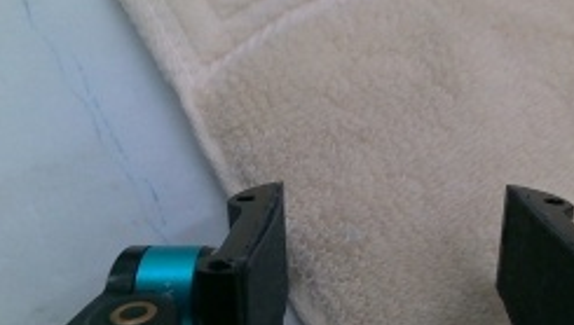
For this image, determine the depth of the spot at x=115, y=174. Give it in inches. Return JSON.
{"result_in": 4.6}
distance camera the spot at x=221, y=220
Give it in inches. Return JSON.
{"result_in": 4.5}
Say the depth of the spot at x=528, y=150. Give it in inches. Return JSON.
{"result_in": 4.9}
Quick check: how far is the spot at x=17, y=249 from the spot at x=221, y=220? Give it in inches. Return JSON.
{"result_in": 1.6}
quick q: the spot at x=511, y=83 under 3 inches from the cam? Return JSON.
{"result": false}
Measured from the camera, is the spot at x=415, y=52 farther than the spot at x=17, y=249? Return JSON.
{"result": true}
